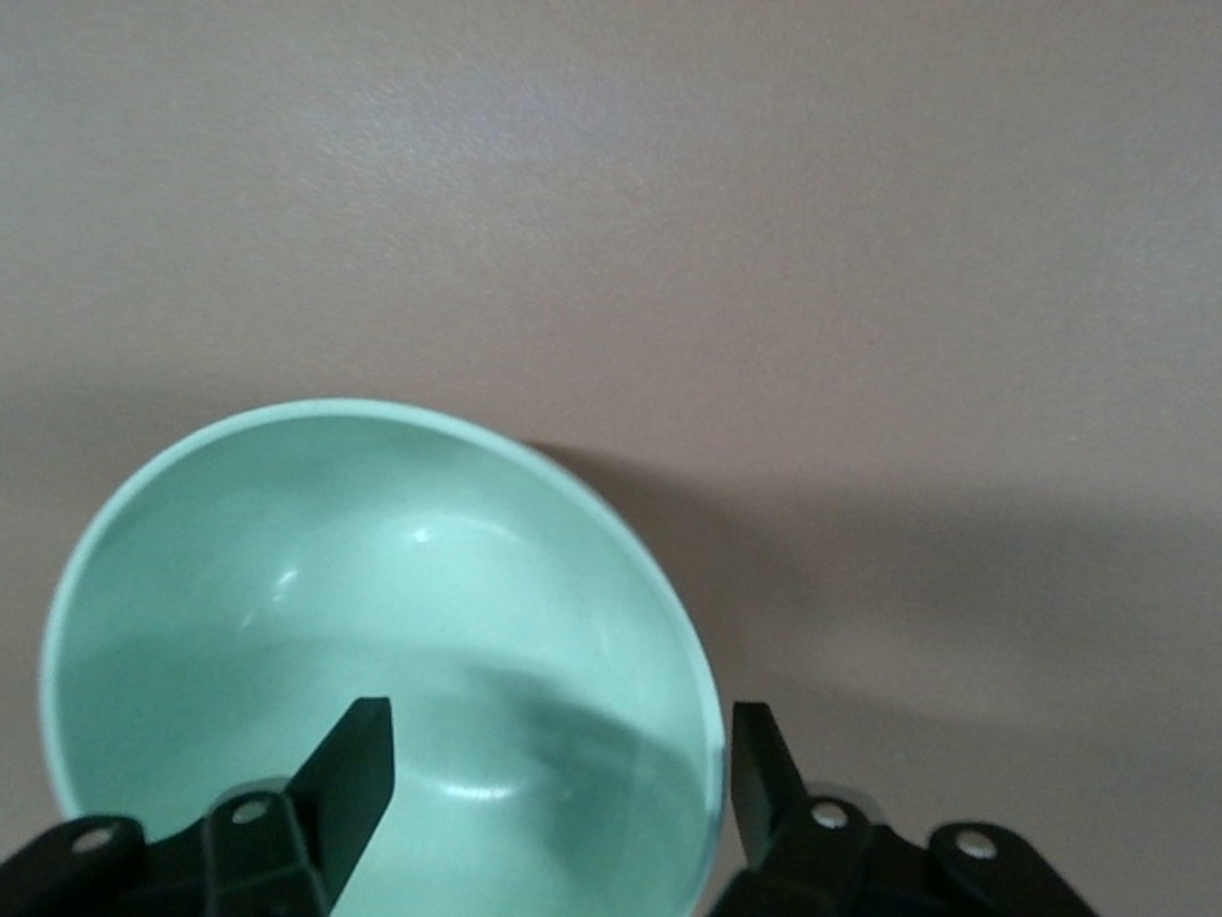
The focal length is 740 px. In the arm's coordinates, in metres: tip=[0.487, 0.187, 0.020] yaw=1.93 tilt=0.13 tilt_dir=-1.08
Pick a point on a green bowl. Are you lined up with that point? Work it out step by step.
Green bowl: at (316, 554)
Going straight down, the gripper lands at: (577, 703)
Gap right in the image ~ -0.063 m
Gap up in the image ~ 0.035 m
Image right, in the arm's axes = (cos(yaw), sin(yaw)) = (cos(1.93), sin(1.93)) = (-0.352, 0.936)
Image up, in the arm's axes = (-sin(yaw), cos(yaw)) = (-0.936, -0.352)
Move = gap right * image right + gap up * image up = -0.063 * (-0.352, 0.936) + 0.035 * (-0.936, -0.352) = (-0.011, -0.071) m
New position = tip + move = (0.487, 0.187) + (-0.011, -0.071) = (0.476, 0.116) m
Length of the move = sqrt((-0.011)**2 + (-0.071)**2) = 0.072 m
Lined up (within 0.02 m)? 0.072 >= 0.02, so no
